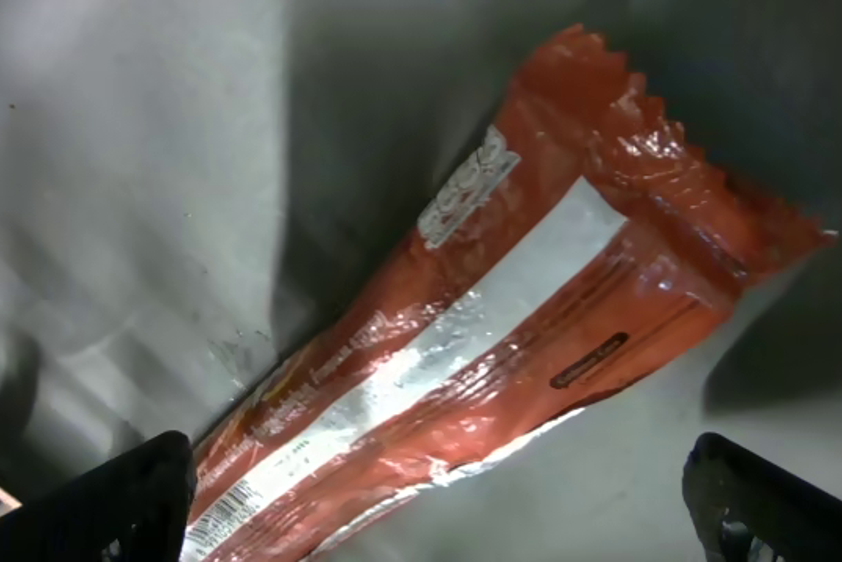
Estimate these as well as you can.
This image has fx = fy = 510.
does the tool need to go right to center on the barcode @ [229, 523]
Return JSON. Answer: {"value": false}
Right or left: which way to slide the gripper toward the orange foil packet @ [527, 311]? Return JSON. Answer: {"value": "right"}
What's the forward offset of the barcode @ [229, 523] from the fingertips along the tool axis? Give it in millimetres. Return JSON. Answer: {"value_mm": 14}
